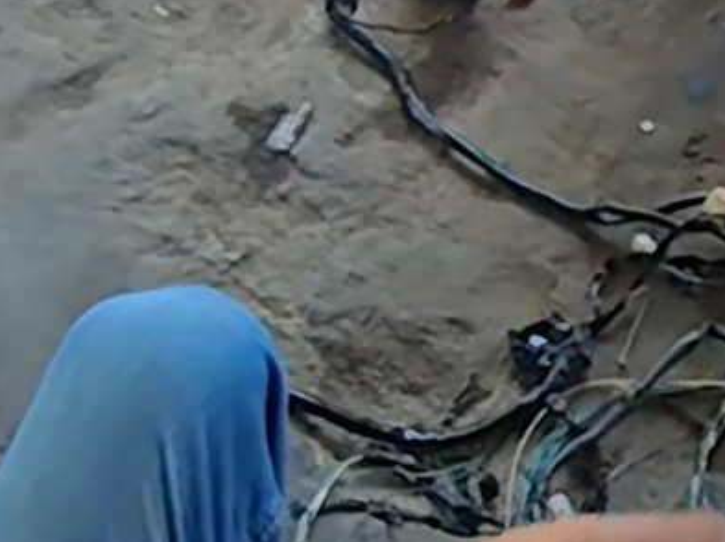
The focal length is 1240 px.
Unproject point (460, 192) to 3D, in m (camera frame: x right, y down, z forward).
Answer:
(0.081, -0.065, 1.026)

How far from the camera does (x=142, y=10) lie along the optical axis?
3.749ft

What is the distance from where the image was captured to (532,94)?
1.088 m

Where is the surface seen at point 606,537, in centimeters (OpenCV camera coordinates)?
(6.9, 7.6, 34.7)

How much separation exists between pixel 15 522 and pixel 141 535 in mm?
60

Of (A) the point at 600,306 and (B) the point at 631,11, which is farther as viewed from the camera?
(B) the point at 631,11

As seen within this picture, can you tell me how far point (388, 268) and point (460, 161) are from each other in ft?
0.397

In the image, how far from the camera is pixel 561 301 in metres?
0.970

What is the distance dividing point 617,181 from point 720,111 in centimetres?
12.2

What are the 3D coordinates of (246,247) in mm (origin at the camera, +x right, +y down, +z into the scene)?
(-94, -18, 1006)

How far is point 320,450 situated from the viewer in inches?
36.23

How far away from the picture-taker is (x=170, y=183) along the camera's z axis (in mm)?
1039

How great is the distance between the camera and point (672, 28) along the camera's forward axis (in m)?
1.095

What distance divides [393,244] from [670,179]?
24.3 centimetres

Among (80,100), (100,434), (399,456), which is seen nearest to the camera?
(100,434)

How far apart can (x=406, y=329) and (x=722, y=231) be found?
26.3cm

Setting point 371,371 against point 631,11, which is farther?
point 631,11

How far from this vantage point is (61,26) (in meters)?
1.123

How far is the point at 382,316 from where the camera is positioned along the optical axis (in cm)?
97.6

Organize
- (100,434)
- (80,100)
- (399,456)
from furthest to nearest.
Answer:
(80,100), (399,456), (100,434)

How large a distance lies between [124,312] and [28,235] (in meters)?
0.486

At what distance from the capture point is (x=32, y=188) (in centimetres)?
102.9
